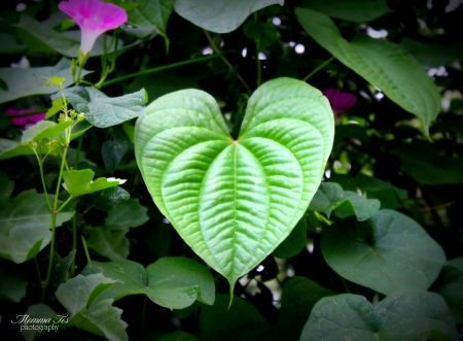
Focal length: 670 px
Measure the width of the heart shape from the image.
about 10.8cm
How wide is the thin stem at 162,68 where the fingers would close on it?
about 0.3cm
In terms of depth, which comes first from the camera: the heart shape or the thin stem at 162,68?
the heart shape
Give me the depth of the background leaf at 379,66.
about 44.0cm
Determine the length of the background leaf at 379,66.
about 11.6cm
I want to know how far the pink flower at 25,118 is from the camera.
about 47.5cm
